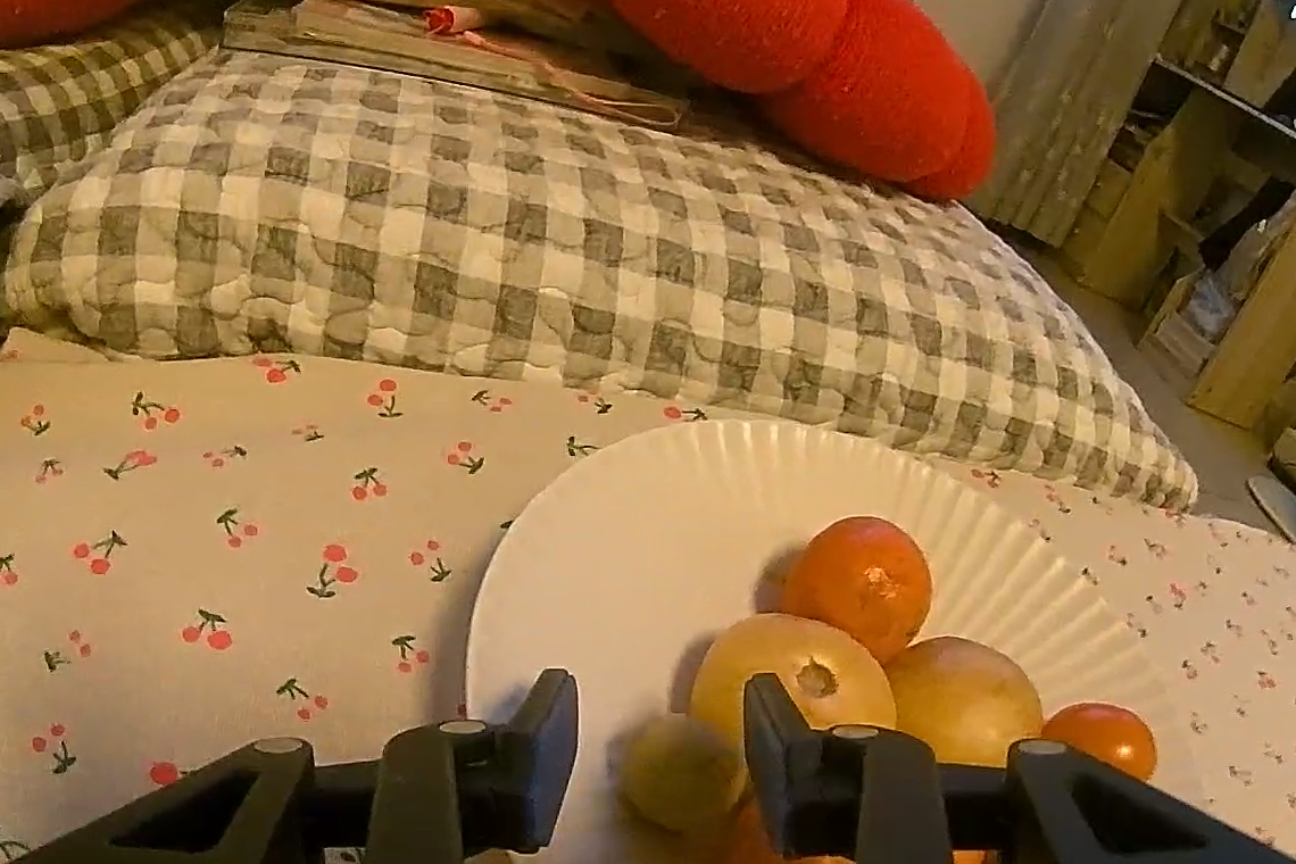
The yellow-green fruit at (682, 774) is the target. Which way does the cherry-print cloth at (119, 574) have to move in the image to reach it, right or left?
Right
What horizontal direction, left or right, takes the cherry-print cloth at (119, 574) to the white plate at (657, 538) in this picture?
Right
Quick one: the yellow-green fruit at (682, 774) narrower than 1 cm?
No
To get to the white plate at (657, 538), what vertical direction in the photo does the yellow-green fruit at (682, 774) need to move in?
Up
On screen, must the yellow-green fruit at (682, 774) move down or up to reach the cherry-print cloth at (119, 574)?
Up
